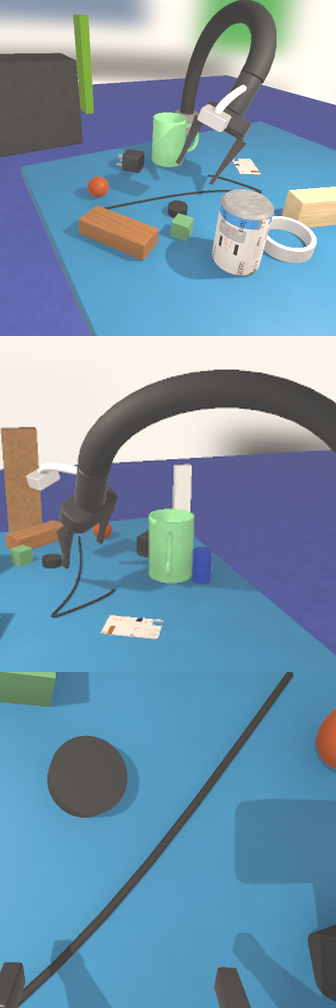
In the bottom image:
### Where along the depth axis is the cap at (x=86, y=777), counting from the camera?
about 15.7 cm

### what depth is the spot at pixel (x=198, y=907) at
about 19.8 cm

### What is the depth value of the spot at pixel (x=172, y=918)?
about 19.1 cm

### Kindly provide the distance between the cap at (x=86, y=777) and the spot at pixel (x=308, y=973).
about 18.9 cm

### Are the camera and the spot at pixel (x=308, y=973) separated by more than 50 cm?
no

